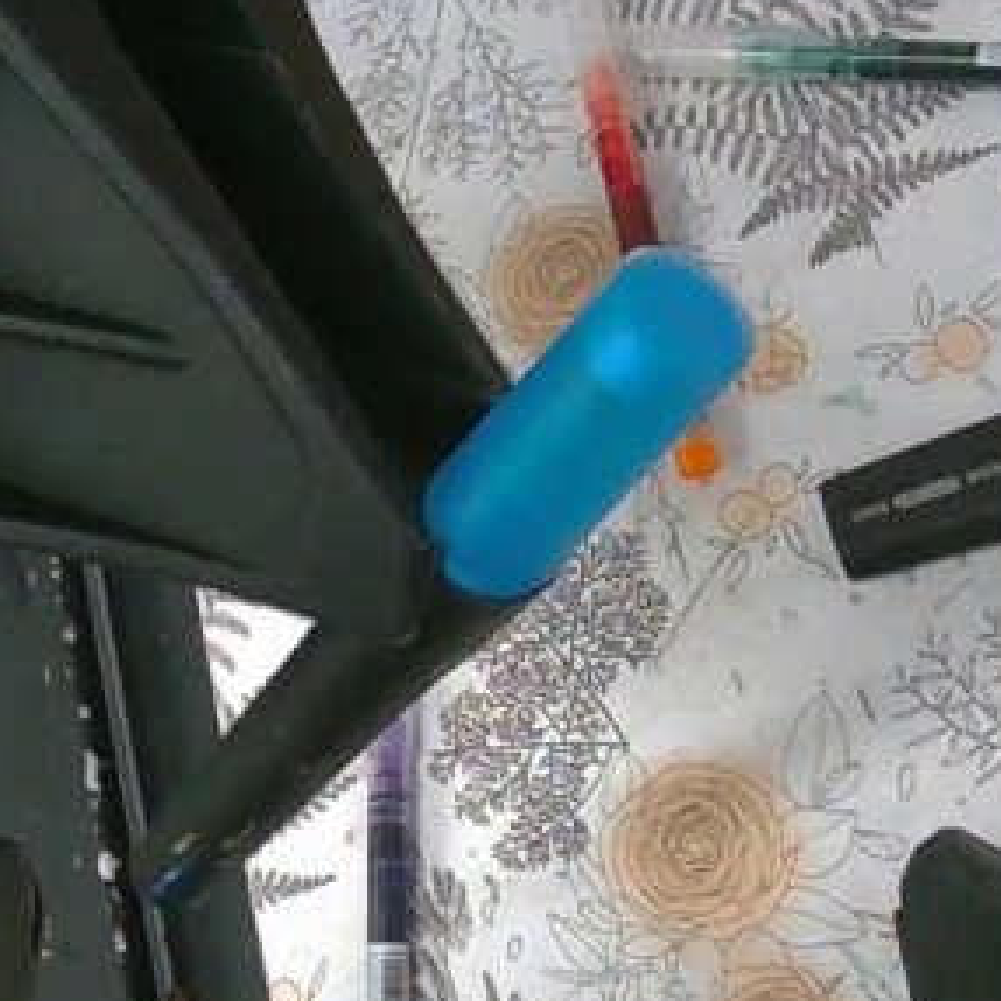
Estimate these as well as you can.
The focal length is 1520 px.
Input: If I'm looking through this camera, how far away is the blue cap? Measure in m. Tell me briefly.
Output: It's about 0.14 meters away.
Input: How long is the blue cap in reality? Measure in m. Tell me briefly.
Output: I'd say 0.04 meters.
